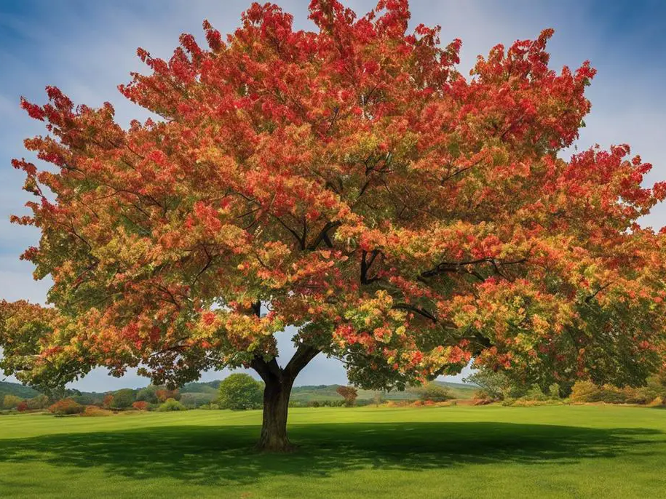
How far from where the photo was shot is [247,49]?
914 inches

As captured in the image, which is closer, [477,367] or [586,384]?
[477,367]

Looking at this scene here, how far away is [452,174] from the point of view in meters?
19.6

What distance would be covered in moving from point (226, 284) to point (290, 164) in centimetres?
479

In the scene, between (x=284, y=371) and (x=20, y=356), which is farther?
(x=284, y=371)

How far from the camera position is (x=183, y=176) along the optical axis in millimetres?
19536

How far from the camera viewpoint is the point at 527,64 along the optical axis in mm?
23506

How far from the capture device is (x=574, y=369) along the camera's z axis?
22527mm

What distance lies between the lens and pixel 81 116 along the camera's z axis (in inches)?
884

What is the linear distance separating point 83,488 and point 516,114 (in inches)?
759

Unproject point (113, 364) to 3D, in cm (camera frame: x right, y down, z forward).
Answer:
(-773, 404, 2000)

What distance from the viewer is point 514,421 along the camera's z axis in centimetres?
4094

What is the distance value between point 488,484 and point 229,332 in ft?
28.9

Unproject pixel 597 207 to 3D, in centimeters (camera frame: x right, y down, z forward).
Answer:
(942, -150, 1974)

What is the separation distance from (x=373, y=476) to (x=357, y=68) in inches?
573

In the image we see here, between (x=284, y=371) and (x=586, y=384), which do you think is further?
(x=586, y=384)

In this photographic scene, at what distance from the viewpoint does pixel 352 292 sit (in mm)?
18349

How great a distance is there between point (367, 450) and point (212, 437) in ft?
35.0

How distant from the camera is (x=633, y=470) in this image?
17.8 meters

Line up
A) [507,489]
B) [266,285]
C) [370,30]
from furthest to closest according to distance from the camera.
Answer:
[370,30]
[266,285]
[507,489]

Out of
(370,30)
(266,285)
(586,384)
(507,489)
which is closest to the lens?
(507,489)

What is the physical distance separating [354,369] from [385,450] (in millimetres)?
3749

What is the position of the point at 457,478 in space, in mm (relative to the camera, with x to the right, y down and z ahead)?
(3763, 6916, 16844)
